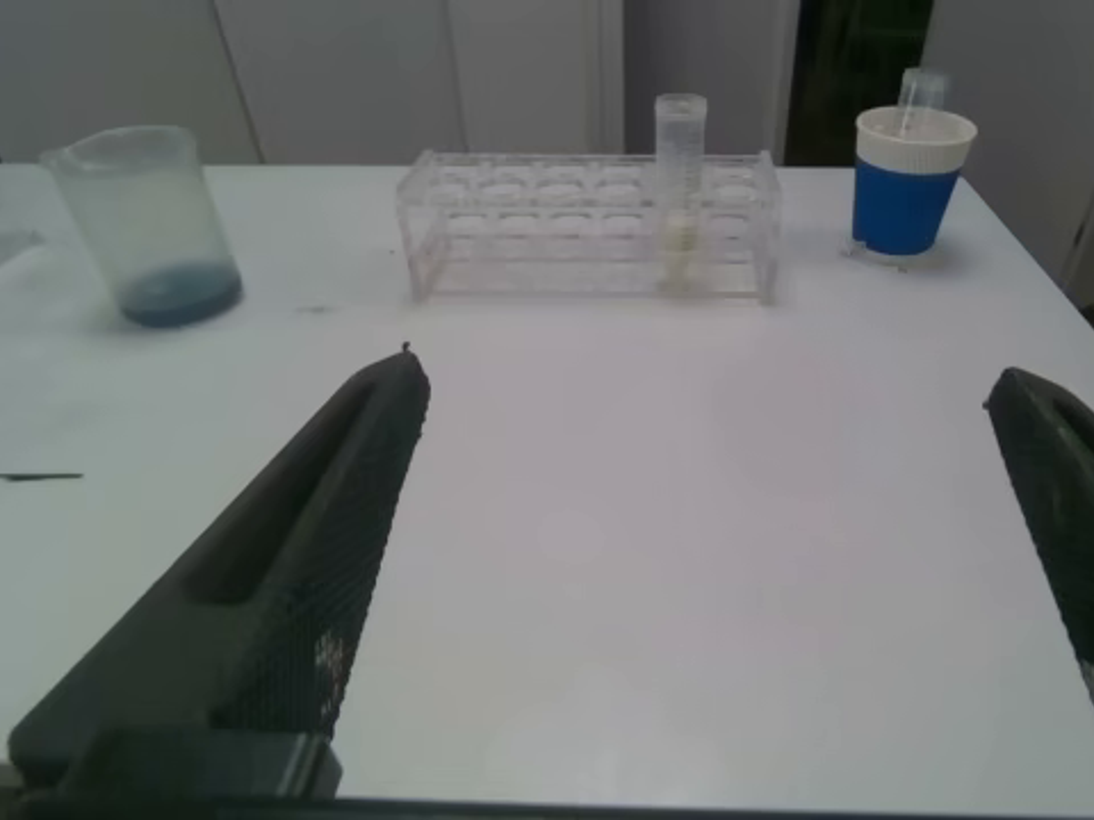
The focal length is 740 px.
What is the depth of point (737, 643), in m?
0.28
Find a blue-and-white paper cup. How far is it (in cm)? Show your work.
Location: (908, 167)
Opposite edges: (855, 180), (952, 185)
Size in the image = √((952 − 855)² + (185 − 180)²) = 97 px
True size ≈ 6.4 cm
Depth = focal length × true size ÷ size in the image = 740 × 6.4 ÷ 97 = 48.8 cm
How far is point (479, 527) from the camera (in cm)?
33.1
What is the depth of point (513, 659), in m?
0.28
